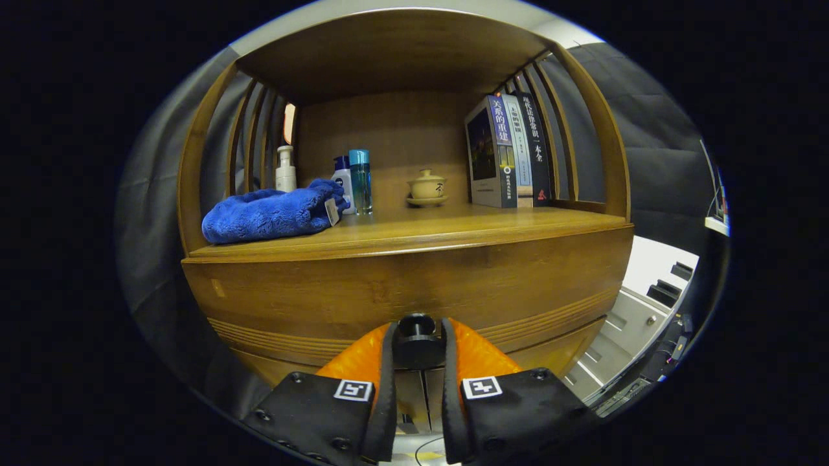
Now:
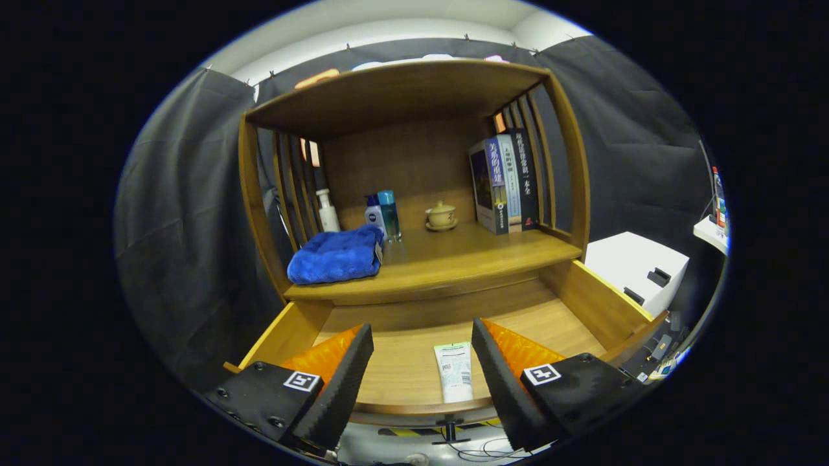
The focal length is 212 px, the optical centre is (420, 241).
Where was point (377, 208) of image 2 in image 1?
[346, 172]
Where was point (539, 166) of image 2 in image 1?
[551, 129]
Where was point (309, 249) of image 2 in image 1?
[239, 198]
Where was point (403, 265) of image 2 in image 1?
[361, 226]
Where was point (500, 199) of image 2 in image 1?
[507, 161]
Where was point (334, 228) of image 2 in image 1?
[288, 189]
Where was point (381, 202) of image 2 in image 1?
[352, 163]
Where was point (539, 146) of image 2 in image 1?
[552, 111]
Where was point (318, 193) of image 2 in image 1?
[280, 149]
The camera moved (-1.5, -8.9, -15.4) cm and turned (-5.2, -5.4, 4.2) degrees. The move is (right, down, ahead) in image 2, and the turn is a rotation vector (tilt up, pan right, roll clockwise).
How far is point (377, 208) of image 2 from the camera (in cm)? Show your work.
Same point in image 1: (346, 172)
Lens distortion: too large to triangulate
Depth ≈ 55.4 cm
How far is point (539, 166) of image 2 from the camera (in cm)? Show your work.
Same point in image 1: (551, 129)
Lens distortion: too large to triangulate
Depth ≈ 38.6 cm
